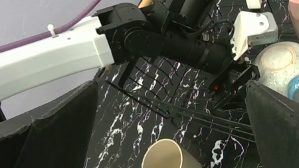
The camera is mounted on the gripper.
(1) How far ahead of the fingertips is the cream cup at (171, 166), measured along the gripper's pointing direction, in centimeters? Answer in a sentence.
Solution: The axial distance from the jaws to the cream cup at (171, 166) is 6.0 centimeters.
